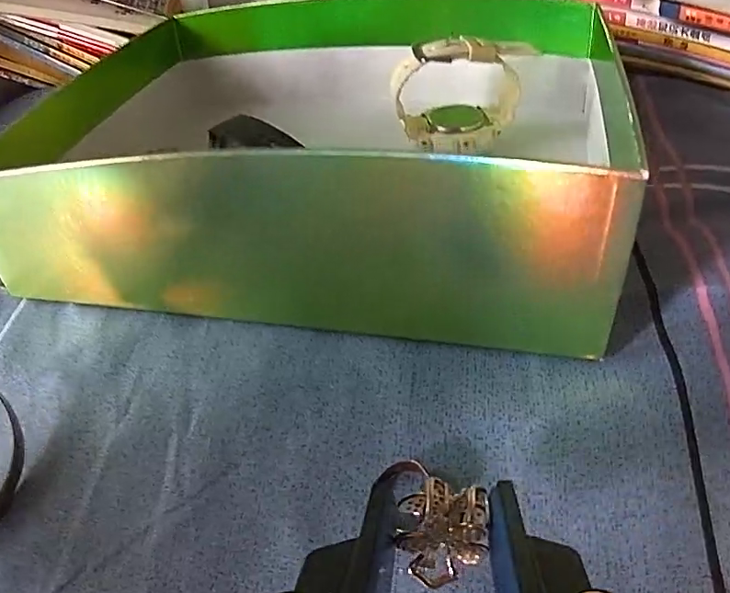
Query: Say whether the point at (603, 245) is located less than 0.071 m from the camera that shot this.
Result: nope
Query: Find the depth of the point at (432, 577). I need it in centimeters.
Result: 12 cm
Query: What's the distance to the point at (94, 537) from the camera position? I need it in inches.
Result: 6 in
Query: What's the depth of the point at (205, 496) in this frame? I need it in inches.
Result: 6 in
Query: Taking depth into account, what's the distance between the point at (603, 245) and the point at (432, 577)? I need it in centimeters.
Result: 10 cm
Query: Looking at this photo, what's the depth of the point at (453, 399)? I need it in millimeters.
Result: 176 mm
